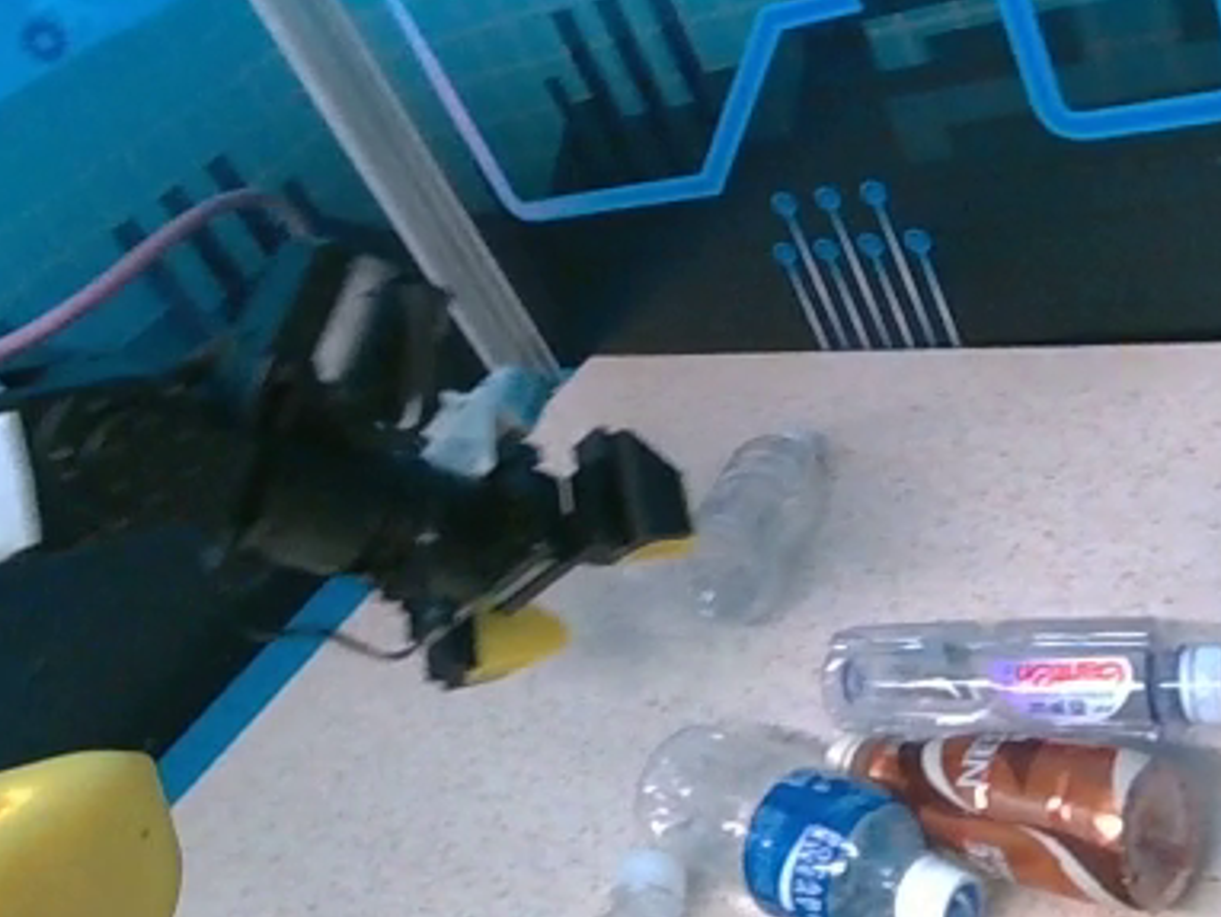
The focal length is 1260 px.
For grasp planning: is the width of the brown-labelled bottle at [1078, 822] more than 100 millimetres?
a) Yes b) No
b
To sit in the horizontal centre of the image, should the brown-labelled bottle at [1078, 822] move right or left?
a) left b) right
a
